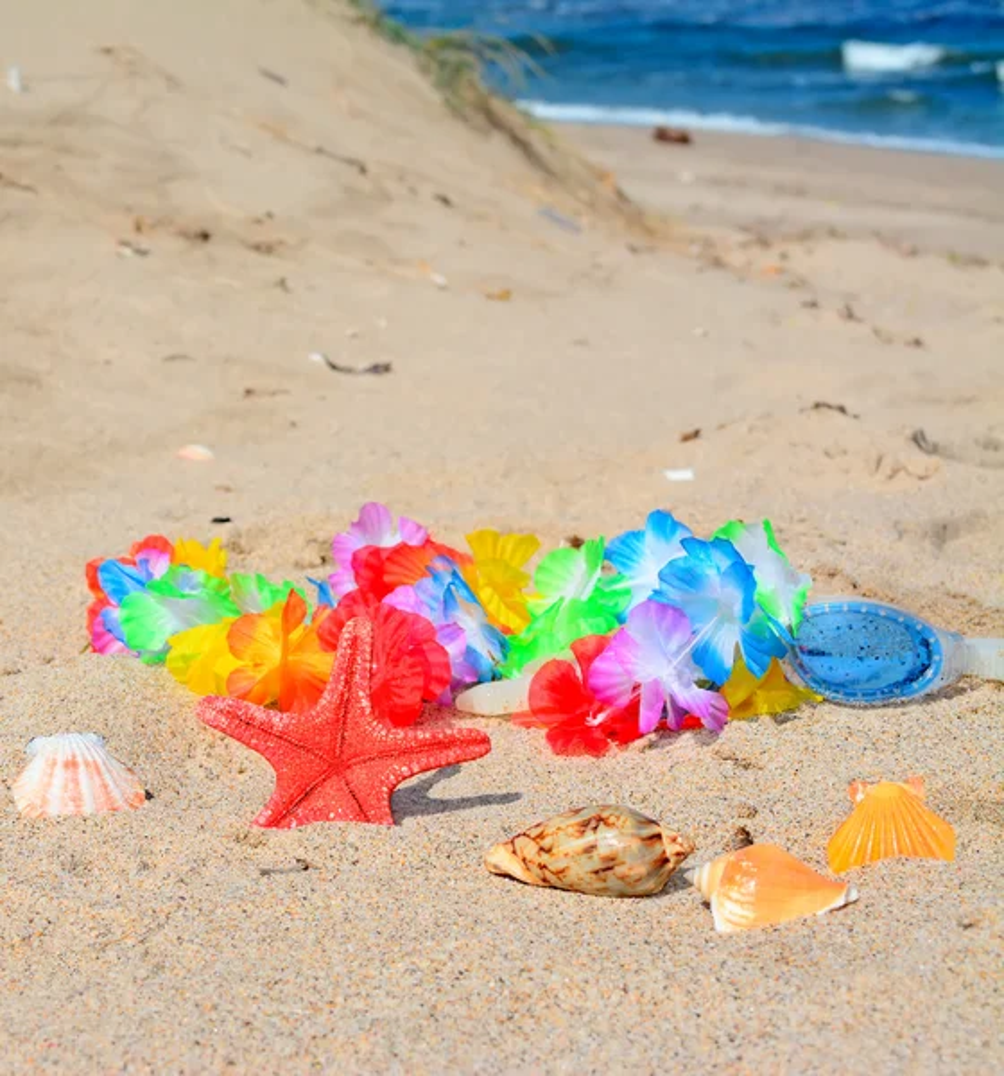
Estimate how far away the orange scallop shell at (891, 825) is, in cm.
204.5
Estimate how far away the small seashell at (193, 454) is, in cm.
414.8
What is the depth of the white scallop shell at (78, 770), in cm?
226.2
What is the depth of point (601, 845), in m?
1.972
